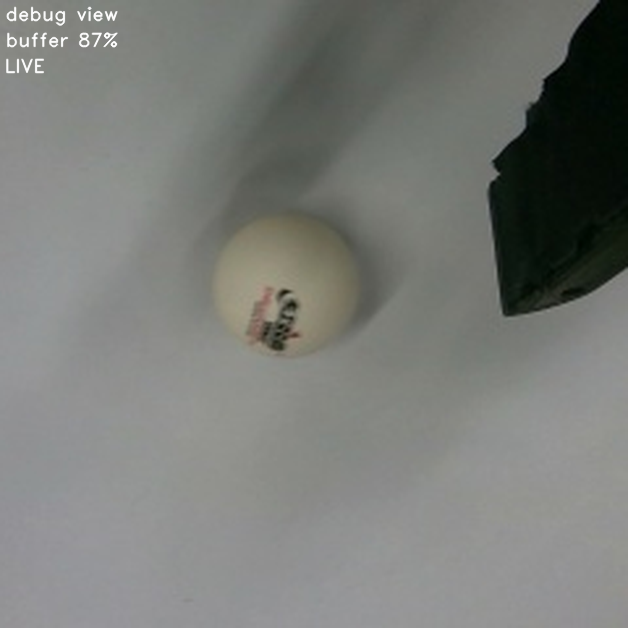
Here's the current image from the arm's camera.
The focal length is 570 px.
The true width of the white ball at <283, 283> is 0.039 m.
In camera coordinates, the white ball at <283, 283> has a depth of 0.140 m.
